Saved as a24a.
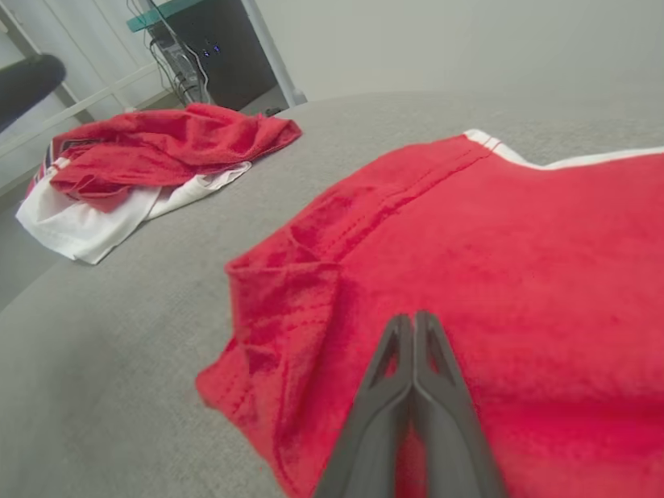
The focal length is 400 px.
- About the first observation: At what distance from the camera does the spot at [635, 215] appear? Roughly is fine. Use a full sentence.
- The estimated depth of the spot at [635, 215] from the camera is 10 centimetres.
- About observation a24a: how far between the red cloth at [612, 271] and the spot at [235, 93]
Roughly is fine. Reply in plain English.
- Straight-line distance, the red cloth at [612, 271] to the spot at [235, 93]: 223 centimetres.
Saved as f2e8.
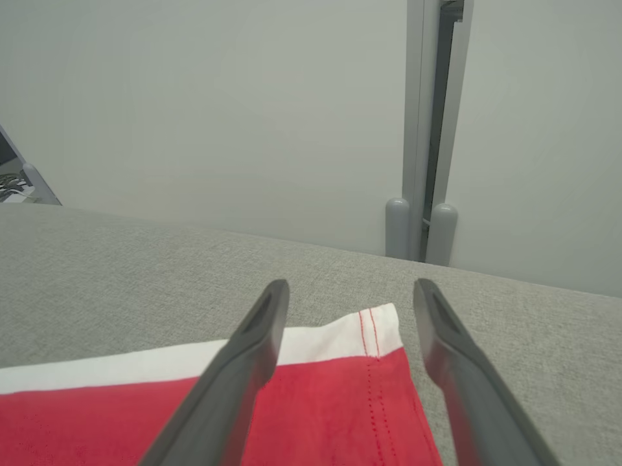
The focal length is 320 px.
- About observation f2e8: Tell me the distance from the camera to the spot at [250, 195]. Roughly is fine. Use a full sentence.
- The spot at [250, 195] has a depth from the camera of 65 centimetres.
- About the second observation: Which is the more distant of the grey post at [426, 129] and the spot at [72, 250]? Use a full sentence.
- Of the grey post at [426, 129] and the spot at [72, 250], the one farther from the camera is the grey post at [426, 129].
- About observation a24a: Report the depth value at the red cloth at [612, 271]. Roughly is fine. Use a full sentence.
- The estimated depth of the red cloth at [612, 271] from the camera is 9 centimetres.
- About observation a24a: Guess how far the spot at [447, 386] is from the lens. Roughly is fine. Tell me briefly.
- The spot at [447, 386] sits 7 centimetres from the camera.
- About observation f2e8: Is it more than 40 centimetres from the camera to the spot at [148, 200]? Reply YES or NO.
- YES
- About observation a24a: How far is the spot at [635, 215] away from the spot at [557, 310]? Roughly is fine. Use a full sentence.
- The distance from the spot at [635, 215] to the spot at [557, 310] is 4 centimetres.
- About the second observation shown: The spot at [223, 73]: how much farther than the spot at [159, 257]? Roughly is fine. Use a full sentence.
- The spot at [223, 73] sits deeper in the scene than the spot at [159, 257], by 26 centimetres.
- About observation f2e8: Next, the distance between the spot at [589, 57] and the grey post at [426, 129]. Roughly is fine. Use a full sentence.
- The Euclidean distance from the spot at [589, 57] to the grey post at [426, 129] measures 19 centimetres.
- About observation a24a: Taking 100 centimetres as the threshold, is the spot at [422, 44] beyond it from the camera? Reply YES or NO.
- NO
